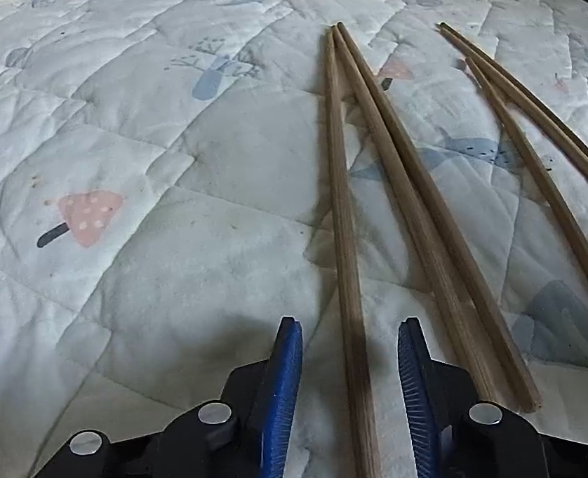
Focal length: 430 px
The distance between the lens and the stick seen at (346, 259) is 0.150m.
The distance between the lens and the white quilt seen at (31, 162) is 0.170m.
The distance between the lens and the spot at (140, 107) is 0.194m.
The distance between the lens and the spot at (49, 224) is 0.151m.
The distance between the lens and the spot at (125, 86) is 0.204m.
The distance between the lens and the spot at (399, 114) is 0.203m.
